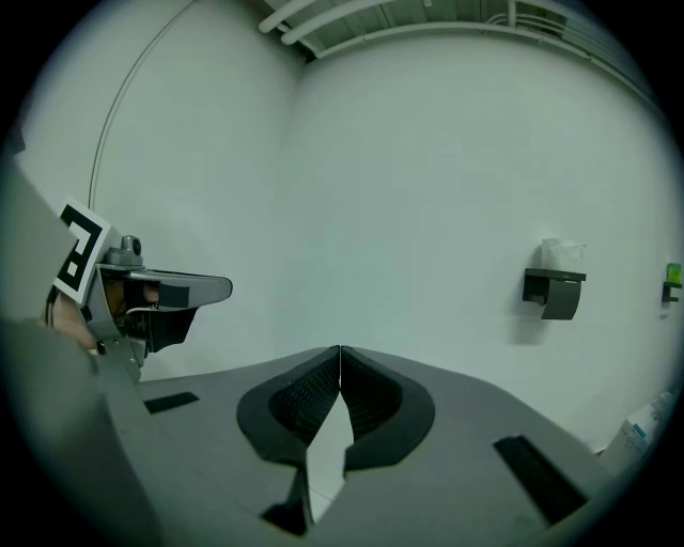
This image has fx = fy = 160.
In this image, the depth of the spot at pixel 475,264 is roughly 413 mm.
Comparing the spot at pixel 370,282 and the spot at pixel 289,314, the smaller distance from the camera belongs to the spot at pixel 370,282.
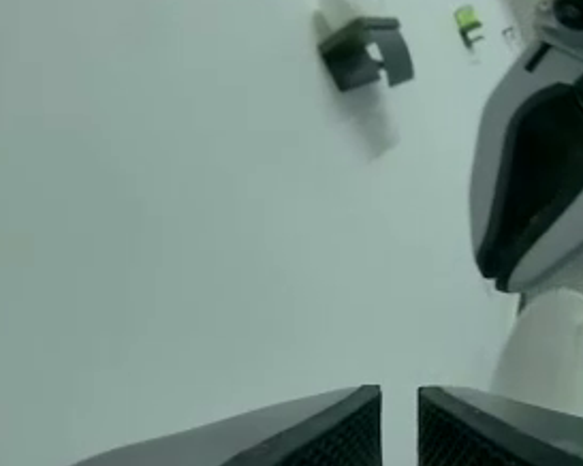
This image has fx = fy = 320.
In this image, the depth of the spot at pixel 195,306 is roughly 371 mm.
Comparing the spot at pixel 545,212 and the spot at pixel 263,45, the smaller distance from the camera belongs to the spot at pixel 545,212.
